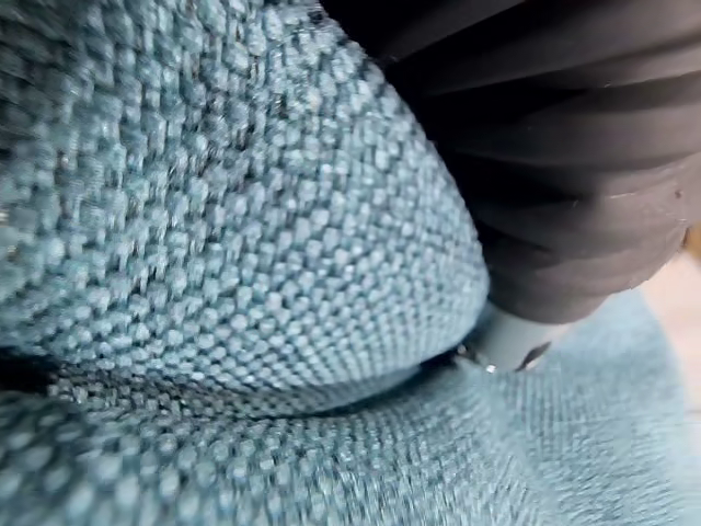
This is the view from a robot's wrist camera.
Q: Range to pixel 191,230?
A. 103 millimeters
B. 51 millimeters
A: B. 51 millimeters
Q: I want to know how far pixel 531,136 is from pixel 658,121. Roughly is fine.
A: 19 millimeters
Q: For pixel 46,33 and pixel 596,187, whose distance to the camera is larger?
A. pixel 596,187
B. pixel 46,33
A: A. pixel 596,187
